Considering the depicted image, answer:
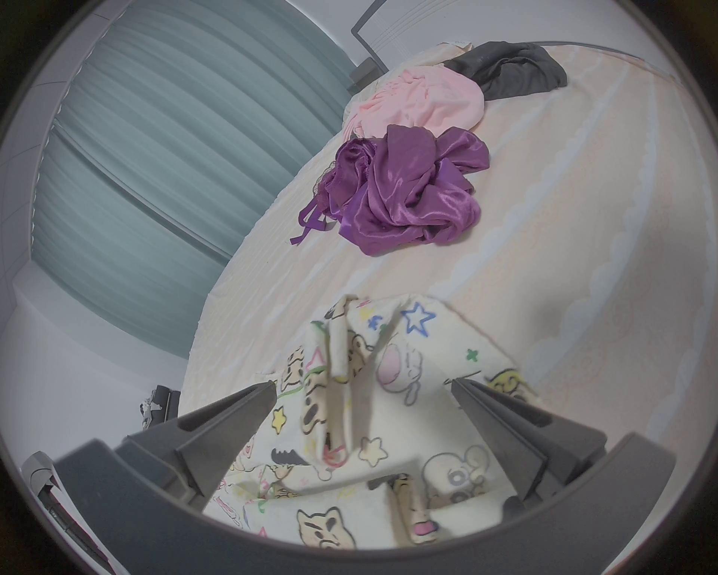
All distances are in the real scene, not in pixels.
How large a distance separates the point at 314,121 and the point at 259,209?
739 mm

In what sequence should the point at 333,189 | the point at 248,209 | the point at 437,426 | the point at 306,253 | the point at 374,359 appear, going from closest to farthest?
1. the point at 437,426
2. the point at 374,359
3. the point at 333,189
4. the point at 306,253
5. the point at 248,209

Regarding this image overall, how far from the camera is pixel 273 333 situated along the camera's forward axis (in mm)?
259

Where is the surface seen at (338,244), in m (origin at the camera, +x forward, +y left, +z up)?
(0.255, 0.025, 0.058)

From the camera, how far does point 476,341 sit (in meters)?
0.10

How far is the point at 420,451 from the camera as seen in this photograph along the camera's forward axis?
89mm

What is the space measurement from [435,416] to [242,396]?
0.333ft

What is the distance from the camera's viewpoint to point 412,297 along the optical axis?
0.14m

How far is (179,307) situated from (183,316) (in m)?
0.12

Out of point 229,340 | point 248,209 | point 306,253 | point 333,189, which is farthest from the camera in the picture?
point 248,209

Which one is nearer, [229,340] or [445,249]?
[445,249]

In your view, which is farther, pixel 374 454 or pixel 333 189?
pixel 333 189

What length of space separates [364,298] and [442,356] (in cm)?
8.7

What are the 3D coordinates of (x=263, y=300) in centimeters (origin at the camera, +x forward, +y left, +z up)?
(34.4, 17.8, -2.3)

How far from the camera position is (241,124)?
2.967ft

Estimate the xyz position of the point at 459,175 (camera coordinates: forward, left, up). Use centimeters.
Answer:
(13.9, -8.7, 9.6)

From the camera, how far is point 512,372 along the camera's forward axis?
80 millimetres

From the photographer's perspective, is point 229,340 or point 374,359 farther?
point 229,340

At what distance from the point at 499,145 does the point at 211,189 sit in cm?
160.3

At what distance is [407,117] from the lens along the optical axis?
19.6 cm

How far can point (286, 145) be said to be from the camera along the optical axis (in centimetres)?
109.1

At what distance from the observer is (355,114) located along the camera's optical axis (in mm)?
327
